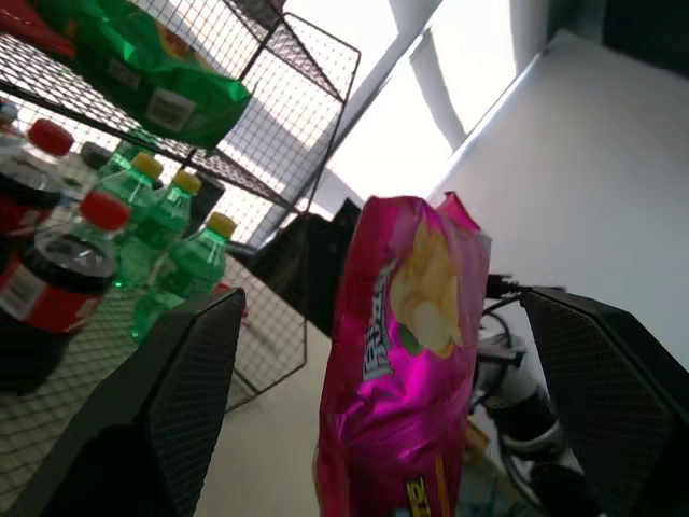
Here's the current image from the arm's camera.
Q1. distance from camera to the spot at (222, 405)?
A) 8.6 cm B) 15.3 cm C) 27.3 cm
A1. A) 8.6 cm

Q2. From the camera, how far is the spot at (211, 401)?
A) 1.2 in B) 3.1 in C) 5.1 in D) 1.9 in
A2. B) 3.1 in

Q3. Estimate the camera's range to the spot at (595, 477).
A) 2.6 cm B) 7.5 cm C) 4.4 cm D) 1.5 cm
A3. B) 7.5 cm

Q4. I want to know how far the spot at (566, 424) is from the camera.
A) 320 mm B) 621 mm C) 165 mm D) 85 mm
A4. D) 85 mm

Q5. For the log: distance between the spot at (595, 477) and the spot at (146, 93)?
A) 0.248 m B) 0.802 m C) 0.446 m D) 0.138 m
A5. A) 0.248 m

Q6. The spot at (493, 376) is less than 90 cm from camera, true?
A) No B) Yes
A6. B) Yes

